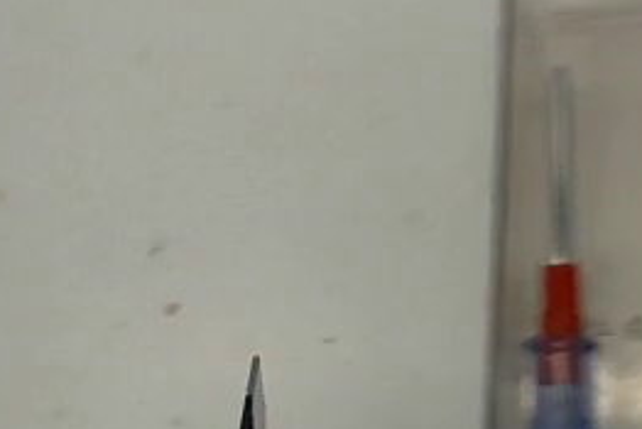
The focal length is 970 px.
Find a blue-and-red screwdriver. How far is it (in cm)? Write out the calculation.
Pixel: (564, 351)
Edge pixels: (528, 344), (591, 344)
Size in pixels = 591 - 528 = 63 px
Physical size ≈ 2.1 cm
Distance from the camera = focal length × physical size / size in pixels = 970 × 2.1 / 63 = 32.3 cm
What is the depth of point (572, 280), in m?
0.322
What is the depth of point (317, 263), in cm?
38.3
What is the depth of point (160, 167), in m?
0.418
